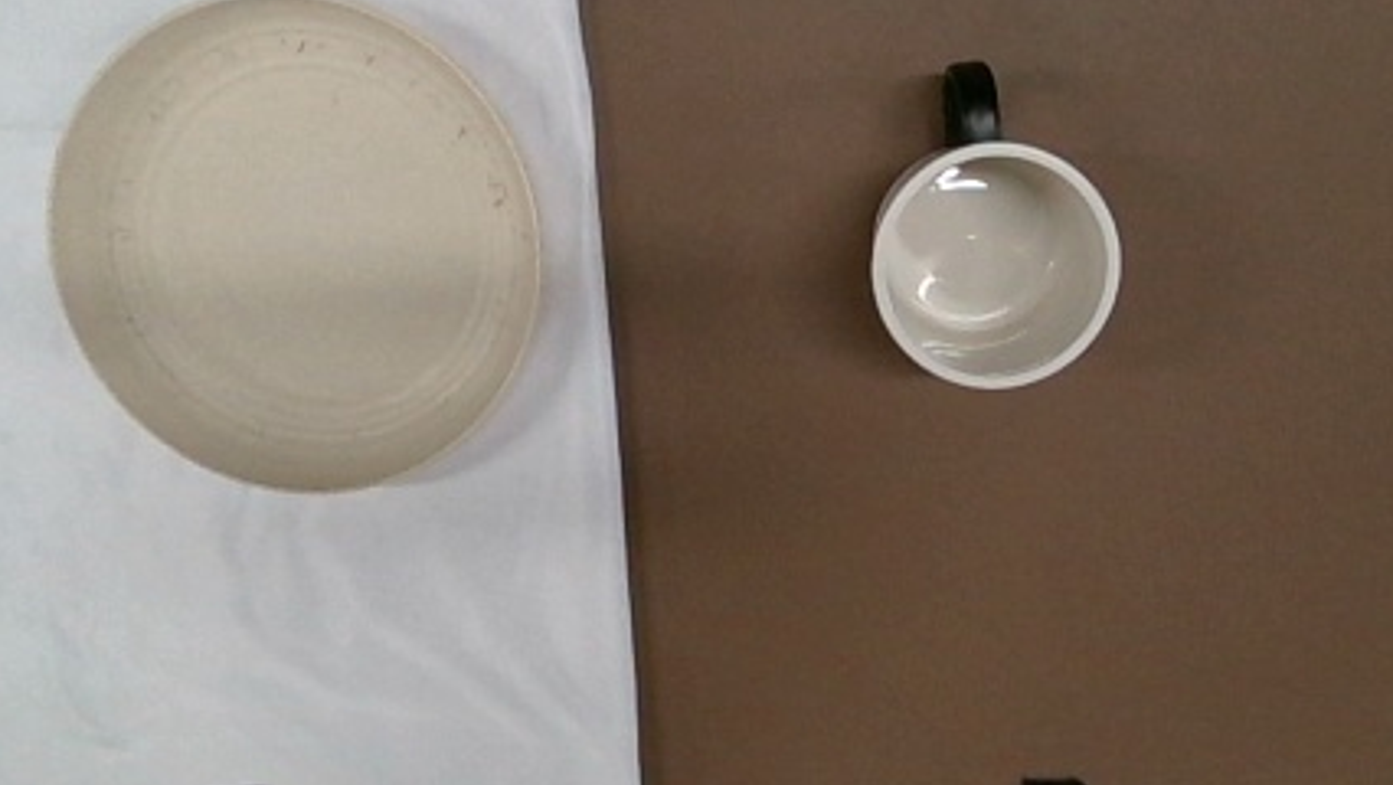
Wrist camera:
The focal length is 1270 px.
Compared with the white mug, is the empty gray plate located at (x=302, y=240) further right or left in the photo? left
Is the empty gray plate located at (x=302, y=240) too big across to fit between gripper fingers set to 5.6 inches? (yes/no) yes
